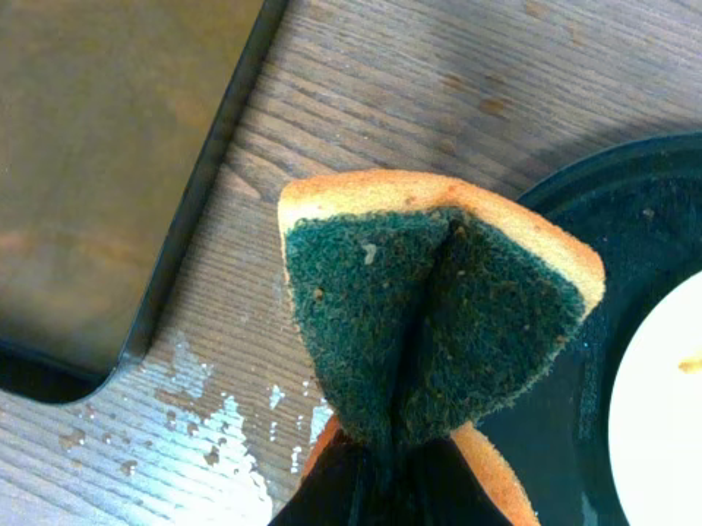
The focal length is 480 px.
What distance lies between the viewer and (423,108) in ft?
0.865

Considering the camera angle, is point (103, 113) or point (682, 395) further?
point (103, 113)

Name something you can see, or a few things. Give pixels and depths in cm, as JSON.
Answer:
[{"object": "folded sponge", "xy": [429, 298], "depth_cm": 7.4}]

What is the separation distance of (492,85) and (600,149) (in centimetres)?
7.2

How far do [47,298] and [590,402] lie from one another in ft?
0.935

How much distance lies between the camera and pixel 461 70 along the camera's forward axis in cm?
26.6

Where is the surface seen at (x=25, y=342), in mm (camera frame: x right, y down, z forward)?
(-163, 40, 251)

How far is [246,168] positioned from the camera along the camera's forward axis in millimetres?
261

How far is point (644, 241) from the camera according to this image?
246 millimetres

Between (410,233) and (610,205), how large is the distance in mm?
226

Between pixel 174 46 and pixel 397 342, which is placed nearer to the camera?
pixel 397 342

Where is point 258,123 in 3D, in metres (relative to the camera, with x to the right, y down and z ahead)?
(-0.050, -0.076, 0.264)

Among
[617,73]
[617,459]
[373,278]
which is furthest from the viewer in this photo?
[617,73]

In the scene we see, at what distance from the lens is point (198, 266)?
25.6cm

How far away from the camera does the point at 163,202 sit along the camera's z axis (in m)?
0.258

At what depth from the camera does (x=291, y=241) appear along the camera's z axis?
0.217ft

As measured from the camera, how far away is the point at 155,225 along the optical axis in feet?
0.842
